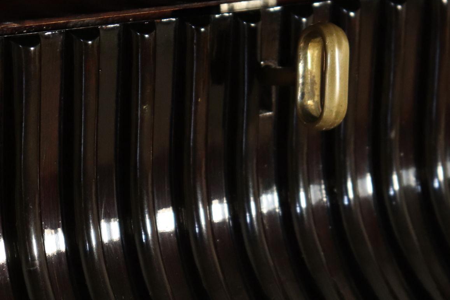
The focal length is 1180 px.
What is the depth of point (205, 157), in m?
0.321
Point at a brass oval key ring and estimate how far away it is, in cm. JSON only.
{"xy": [323, 75], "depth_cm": 28.9}
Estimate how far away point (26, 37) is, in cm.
28.3
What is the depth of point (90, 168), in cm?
30.5
